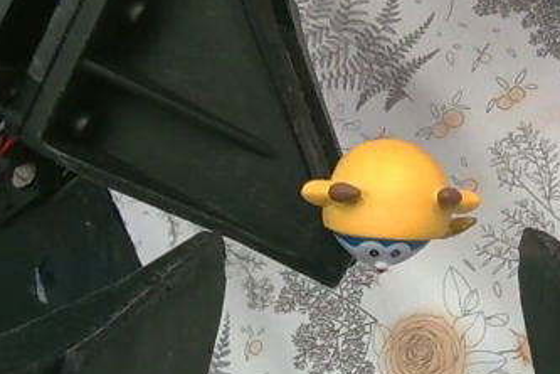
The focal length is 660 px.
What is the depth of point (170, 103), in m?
0.152
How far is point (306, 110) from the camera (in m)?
0.159
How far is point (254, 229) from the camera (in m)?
0.162
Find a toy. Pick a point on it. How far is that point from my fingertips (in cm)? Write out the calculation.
Where the fingertips would meet: at (371, 246), depth ≈ 14.9 cm
Toy: at (390, 194), depth ≈ 13.9 cm
Forward = object depth - fingertip depth = 13.9 - 14.9 = -1.0 cm
Right of the fingertips ≈ 0.4 cm
Down from the fingertips ≈ -1.2 cm
Straight-line distance = √(forward² + right² + down²) = √((-1.0)² + 0.4² + (-1.2)²) = 1.6 cm
